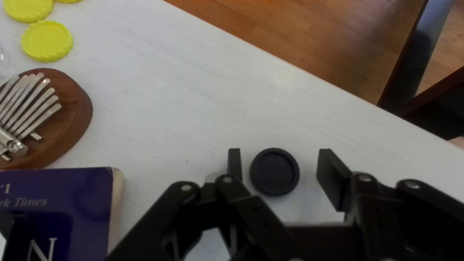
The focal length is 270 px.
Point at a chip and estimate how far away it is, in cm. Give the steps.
Location: (274, 172)
Endpoints: (249, 172), (299, 172)
Size in pixels = 299 - 249 = 50 px
Real size ≈ 3.2 cm
Distance = focal length × real size / size in pixels = 270 × 3.2 / 50 = 17.3 cm
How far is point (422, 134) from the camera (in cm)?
19.2
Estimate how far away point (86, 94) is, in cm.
17.5
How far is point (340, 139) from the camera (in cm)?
18.6
